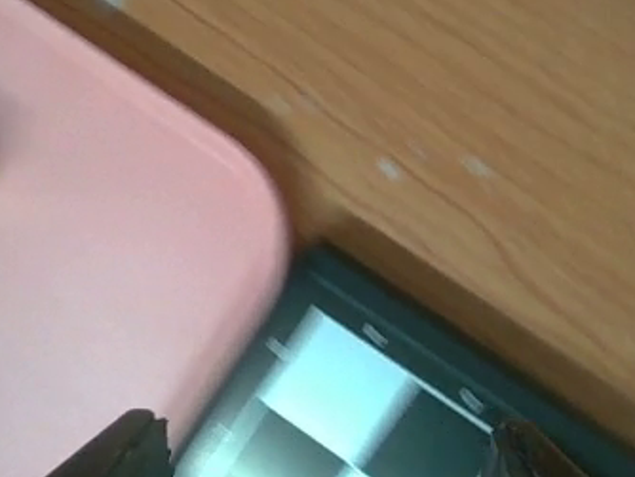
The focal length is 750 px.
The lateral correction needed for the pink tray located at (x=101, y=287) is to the left.
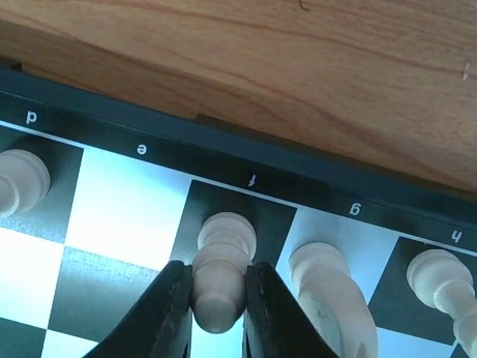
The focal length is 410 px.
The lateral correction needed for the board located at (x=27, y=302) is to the left.
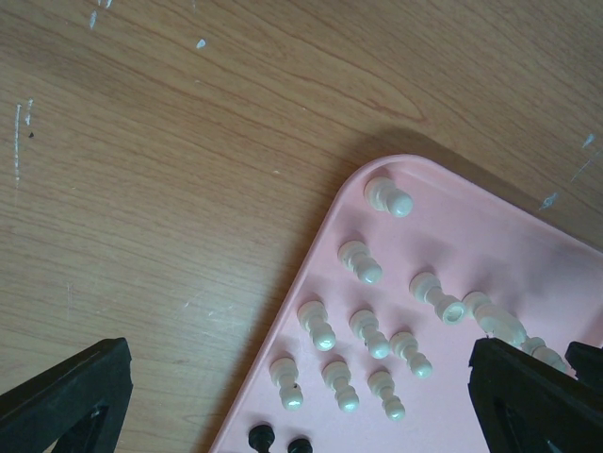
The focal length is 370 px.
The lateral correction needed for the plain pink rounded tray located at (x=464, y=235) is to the right.
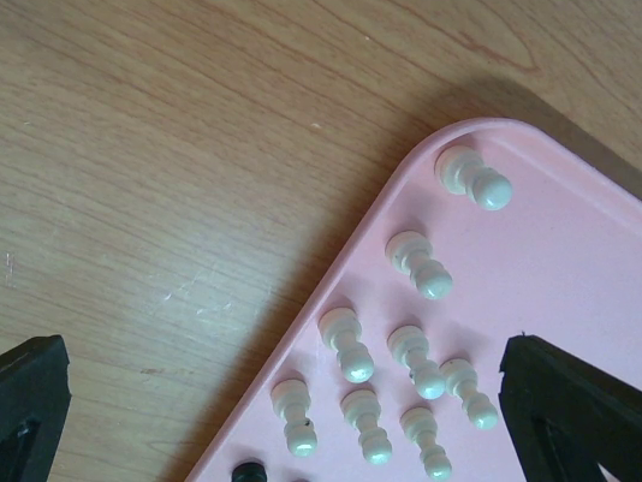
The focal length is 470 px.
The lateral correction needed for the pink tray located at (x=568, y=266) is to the right.
